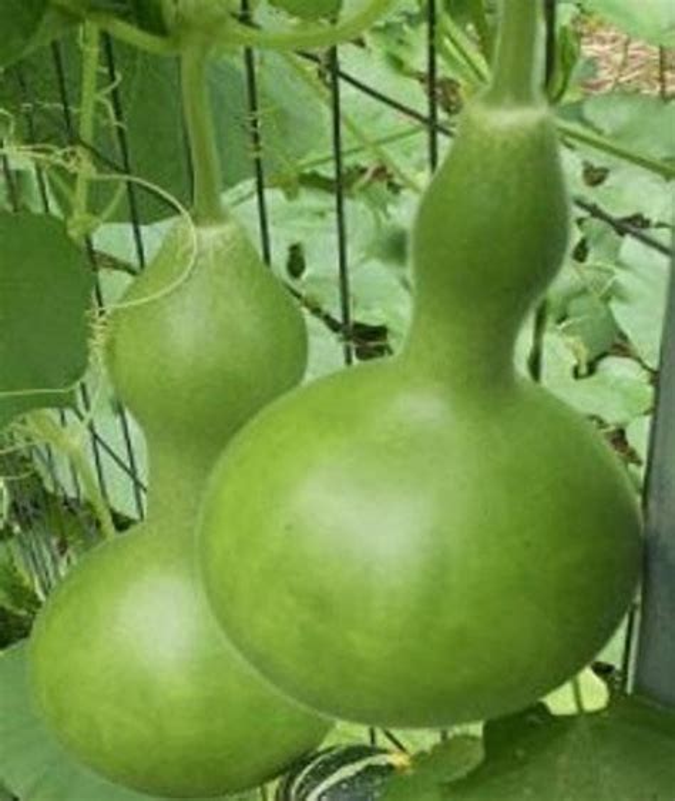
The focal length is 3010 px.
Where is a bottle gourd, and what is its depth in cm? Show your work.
Location: (144, 579)
Endpoints: (150, 790), (201, 49)
Size in the image = √((201 - 150)² + (790 - 49)²) = 743 px
True size ≈ 32.0 cm
Depth = focal length · true size / size in the image = 3010 · 32.0 / 743 = 129.6 cm
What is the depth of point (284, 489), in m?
1.051
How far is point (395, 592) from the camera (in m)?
1.036
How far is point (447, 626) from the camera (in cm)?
104.0
